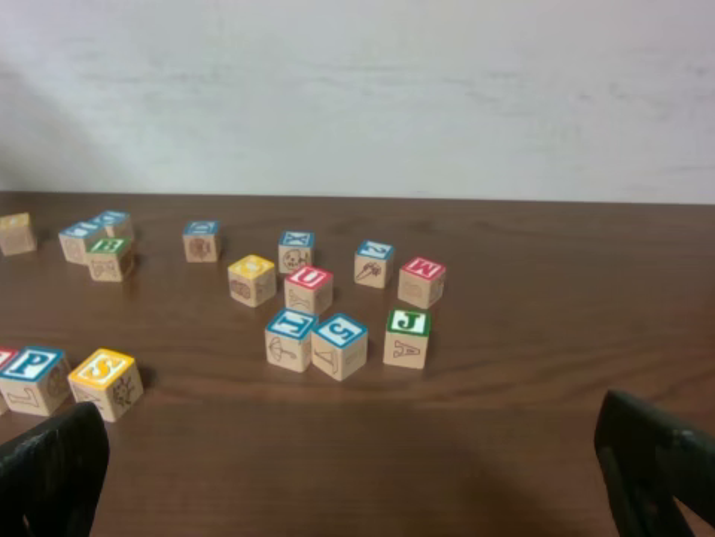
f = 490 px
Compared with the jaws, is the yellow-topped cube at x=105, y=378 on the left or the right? left
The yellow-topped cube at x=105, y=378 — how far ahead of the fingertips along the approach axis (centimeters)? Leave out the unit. 17.3
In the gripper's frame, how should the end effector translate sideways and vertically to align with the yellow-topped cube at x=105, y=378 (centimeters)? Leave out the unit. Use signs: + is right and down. -14.9, 11.8
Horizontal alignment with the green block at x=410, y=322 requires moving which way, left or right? right
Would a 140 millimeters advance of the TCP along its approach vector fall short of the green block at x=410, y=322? yes
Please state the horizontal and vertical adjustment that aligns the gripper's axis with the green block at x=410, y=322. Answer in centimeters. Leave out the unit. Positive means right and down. 4.9, 11.2
